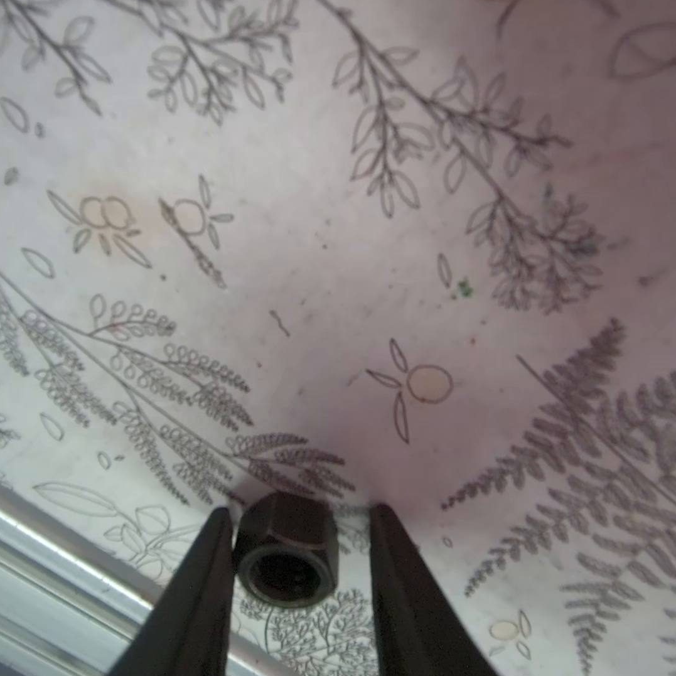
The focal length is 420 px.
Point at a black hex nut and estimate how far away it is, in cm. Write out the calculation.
Location: (285, 552)
Opposite edges: (285, 493), (285, 607)
Size in pixels = 607 - 493 = 114 px
Actual size ~ 2.4 cm
Depth = focal length * actual size / size in pixels = 420 * 2.4 / 114 = 8.8 cm
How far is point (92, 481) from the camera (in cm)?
10.0
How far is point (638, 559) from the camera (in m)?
0.09
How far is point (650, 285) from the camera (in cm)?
6.9
